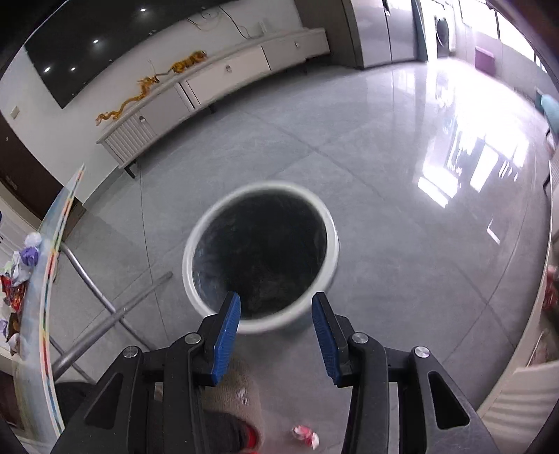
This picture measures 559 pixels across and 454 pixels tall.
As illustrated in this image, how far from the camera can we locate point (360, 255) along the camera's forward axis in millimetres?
528

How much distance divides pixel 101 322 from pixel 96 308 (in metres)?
0.111

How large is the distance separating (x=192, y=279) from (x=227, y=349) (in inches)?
10.47

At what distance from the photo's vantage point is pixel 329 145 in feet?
2.556

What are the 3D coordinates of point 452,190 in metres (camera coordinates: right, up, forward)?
(0.596, 0.180, 0.526)

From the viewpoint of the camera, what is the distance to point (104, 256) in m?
0.899

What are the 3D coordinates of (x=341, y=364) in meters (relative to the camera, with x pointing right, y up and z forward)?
(0.023, -0.043, 0.066)

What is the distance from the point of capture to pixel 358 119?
0.826 m

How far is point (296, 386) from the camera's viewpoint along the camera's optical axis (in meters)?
0.412

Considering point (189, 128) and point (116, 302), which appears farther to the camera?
point (189, 128)

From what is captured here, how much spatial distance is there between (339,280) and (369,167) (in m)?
0.425

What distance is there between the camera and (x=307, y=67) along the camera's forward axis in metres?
1.379

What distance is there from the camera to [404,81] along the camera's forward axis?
0.969m

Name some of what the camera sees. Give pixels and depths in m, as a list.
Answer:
- bin (260, 258): 0.480 m

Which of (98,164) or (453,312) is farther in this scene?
(98,164)

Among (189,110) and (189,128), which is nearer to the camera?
(189,110)

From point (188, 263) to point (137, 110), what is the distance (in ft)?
4.075

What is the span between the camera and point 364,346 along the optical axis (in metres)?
0.069
